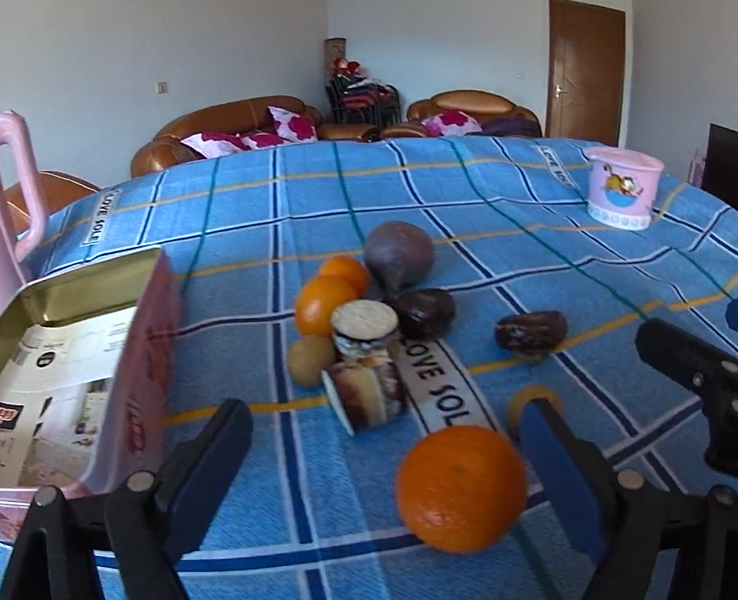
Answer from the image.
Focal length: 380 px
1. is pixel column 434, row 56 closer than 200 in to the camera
yes
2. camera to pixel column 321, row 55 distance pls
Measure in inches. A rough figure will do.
148 in
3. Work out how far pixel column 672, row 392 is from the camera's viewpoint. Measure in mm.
154 mm
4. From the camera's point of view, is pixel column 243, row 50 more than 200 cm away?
yes
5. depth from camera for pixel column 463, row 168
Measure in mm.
445 mm
